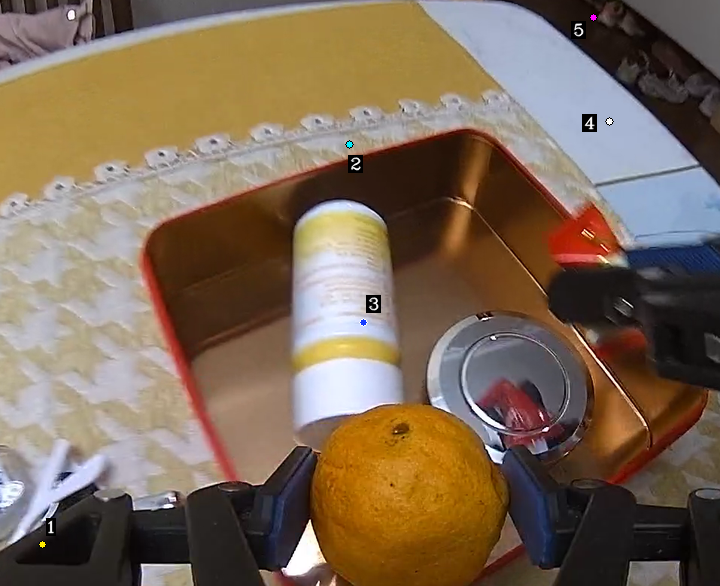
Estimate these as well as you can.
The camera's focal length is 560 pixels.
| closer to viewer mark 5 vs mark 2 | mark 2 |
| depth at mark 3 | 21.9 cm |
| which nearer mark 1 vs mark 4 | mark 1 |
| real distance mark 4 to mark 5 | 224.2 cm |
